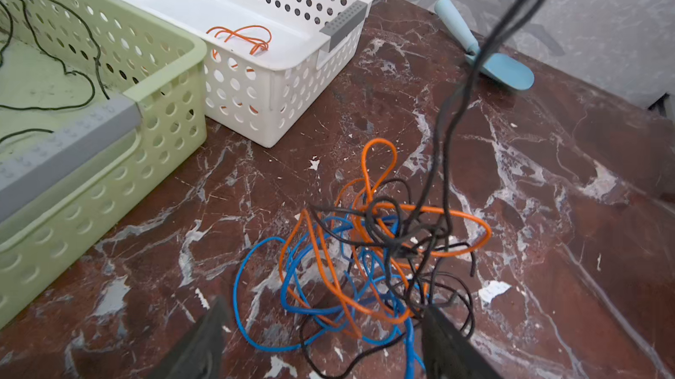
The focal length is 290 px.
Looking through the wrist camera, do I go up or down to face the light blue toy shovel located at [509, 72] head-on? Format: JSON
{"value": "up"}

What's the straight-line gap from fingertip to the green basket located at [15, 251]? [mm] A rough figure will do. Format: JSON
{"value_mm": 148}

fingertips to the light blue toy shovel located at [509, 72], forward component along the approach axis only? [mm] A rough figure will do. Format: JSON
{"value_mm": 327}

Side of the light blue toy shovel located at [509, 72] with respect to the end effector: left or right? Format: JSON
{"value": "right"}

